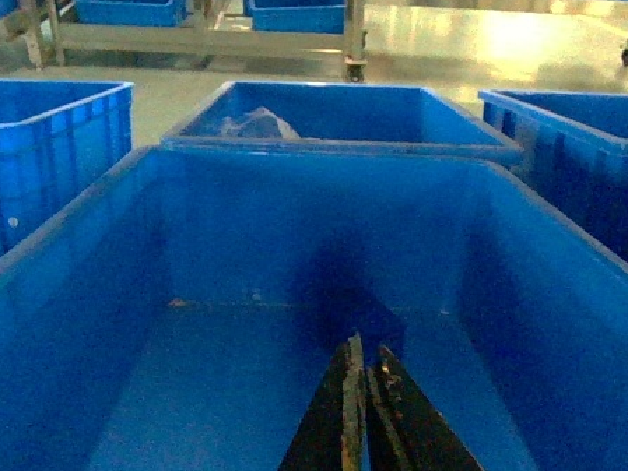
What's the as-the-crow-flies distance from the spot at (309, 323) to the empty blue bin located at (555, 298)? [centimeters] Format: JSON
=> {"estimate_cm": 24.0}
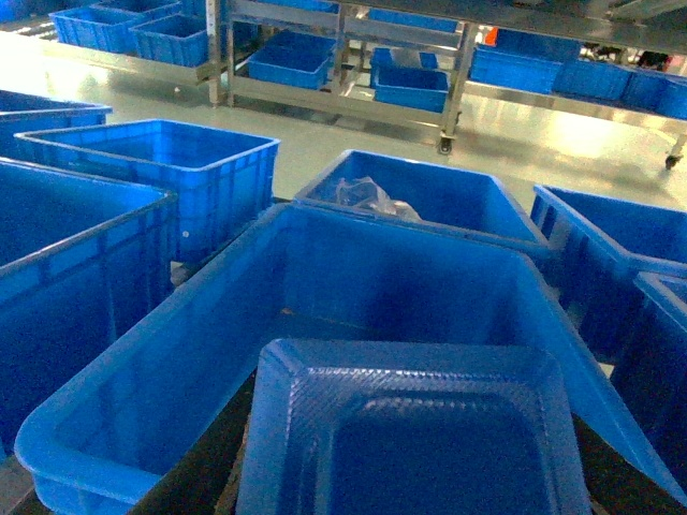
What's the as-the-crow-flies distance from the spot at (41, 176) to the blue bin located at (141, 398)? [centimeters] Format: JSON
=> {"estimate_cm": 44.2}
